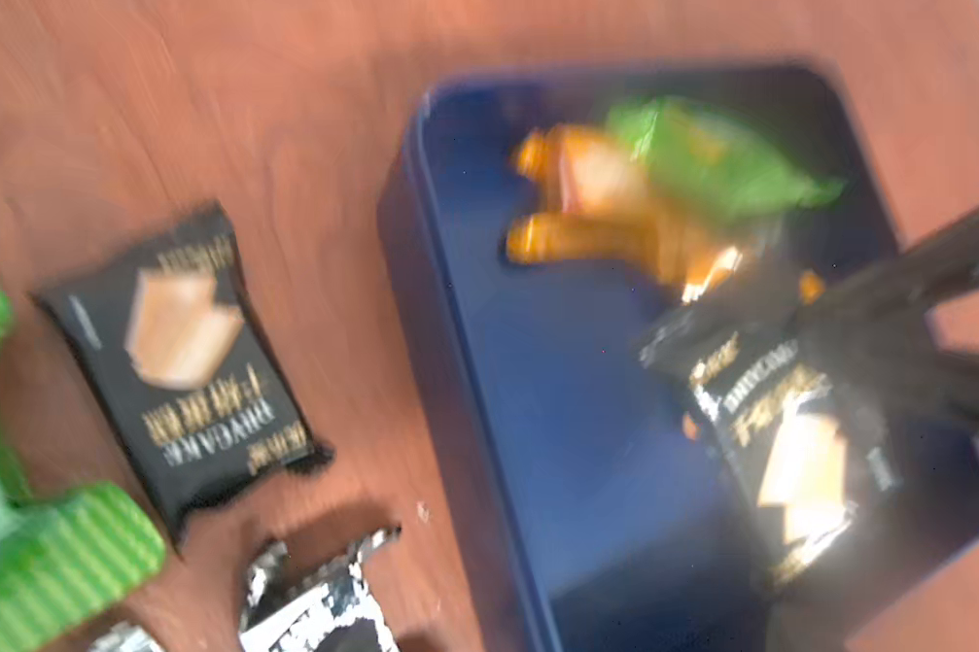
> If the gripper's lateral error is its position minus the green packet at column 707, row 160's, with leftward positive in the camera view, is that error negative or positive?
positive
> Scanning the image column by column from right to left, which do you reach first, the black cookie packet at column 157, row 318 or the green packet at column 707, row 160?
the green packet
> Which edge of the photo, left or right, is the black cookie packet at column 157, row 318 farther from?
right
